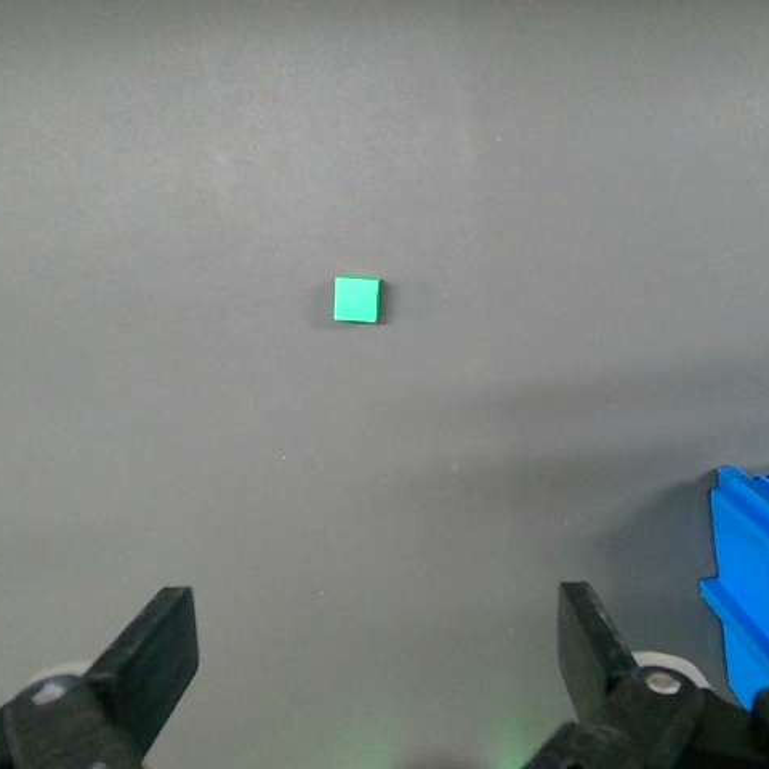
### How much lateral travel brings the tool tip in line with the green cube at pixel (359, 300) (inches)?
Looks like 1.6 in left.

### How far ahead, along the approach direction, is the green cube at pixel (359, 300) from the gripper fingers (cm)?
37.0 cm along the approach axis.

